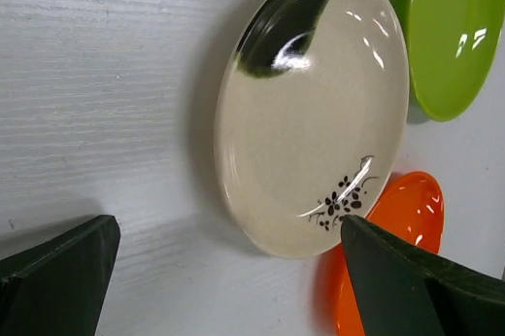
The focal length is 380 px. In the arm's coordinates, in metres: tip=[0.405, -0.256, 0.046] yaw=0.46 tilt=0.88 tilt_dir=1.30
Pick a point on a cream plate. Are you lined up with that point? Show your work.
Cream plate: pixel (312, 110)
Where the gripper would land if lowered straight down: (193, 206)
Gap right in the image ≈ 0.075 m
Gap up in the image ≈ 0.037 m
Image right, in the arm's axes = (cos(yaw), sin(yaw)) = (cos(0.46), sin(0.46)) = (0.896, 0.444)
Image up, in the arm's axes = (-sin(yaw), cos(yaw)) = (-0.444, 0.896)
Move = gap right × image right + gap up × image up = 0.075 × (0.896, 0.444) + 0.037 × (-0.444, 0.896) = (0.051, 0.066) m
Target = tip + move = (0.405, -0.256) + (0.051, 0.066) = (0.456, -0.190) m
Distance to move = √(0.051² + 0.066²) = 0.083 m
Lined up (within 0.02 m)? 0.083 ≥ 0.02, so no
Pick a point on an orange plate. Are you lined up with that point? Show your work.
Orange plate: pixel (409, 210)
Where the gripper would land if lowered straight down: (193, 206)
Gap right in the image ≈ 0.195 m
Gap up in the image ≈ -0.048 m
Image right, in the arm's axes = (cos(yaw), sin(yaw)) = (cos(0.46), sin(0.46)) = (0.896, 0.444)
Image up, in the arm's axes = (-sin(yaw), cos(yaw)) = (-0.444, 0.896)
Move = gap right × image right + gap up × image up = 0.195 × (0.896, 0.444) + (-0.048) × (-0.444, 0.896) = (0.196, 0.044) m
Target = tip + move = (0.405, -0.256) + (0.196, 0.044) = (0.601, -0.212) m
Distance to move = √(0.196² + 0.044²) = 0.201 m
Lined up (within 0.02 m)? 0.201 ≥ 0.02, so no
